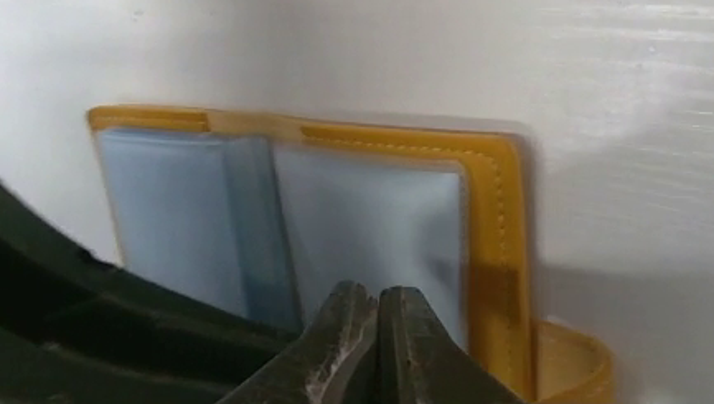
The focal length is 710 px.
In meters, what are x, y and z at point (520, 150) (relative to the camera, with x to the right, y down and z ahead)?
(0.034, -0.011, 0.147)

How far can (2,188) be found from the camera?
168 millimetres

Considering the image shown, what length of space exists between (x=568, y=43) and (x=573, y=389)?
72 millimetres

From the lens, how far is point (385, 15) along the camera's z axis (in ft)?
0.523

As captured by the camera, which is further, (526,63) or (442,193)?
(442,193)

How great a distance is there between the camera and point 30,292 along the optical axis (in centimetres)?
15.8

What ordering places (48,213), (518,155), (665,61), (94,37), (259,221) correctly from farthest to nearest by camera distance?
(48,213) → (94,37) → (259,221) → (518,155) → (665,61)

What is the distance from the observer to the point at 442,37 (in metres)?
0.151

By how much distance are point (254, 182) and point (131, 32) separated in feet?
0.233

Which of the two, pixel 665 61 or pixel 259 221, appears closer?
pixel 665 61

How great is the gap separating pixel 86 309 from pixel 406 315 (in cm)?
7.9

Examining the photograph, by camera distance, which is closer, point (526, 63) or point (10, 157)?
point (526, 63)

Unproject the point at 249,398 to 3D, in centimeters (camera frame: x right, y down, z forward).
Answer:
(-1.3, 2.4, 8.7)

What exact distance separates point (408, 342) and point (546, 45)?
66mm

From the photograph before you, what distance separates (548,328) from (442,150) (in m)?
0.046

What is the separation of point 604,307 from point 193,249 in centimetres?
13.0

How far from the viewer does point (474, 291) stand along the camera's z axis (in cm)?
16.4

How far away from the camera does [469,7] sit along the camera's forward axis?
0.475ft

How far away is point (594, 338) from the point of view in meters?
0.148

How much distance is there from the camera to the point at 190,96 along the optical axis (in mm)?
218

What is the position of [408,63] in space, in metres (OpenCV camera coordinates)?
(0.012, -0.031, 0.159)

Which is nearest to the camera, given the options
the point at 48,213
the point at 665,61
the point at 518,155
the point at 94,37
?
the point at 665,61

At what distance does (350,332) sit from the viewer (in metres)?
0.117
